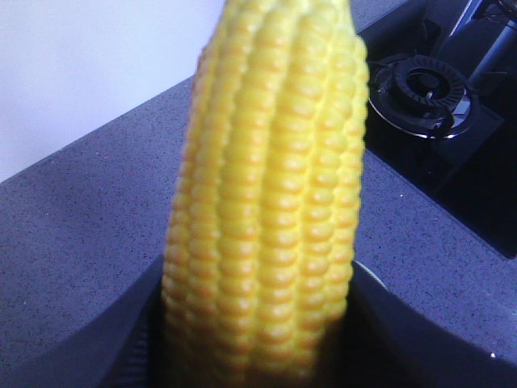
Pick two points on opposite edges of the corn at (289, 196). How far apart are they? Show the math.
Actual span ≈ 4.2 cm
Opposite edges: (177, 183), (358, 204)
Span in the image = √((358 − 177)² + (204 − 183)²) = 182 px
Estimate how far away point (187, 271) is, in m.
0.09
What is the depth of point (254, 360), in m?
0.08
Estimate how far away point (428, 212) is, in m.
0.54
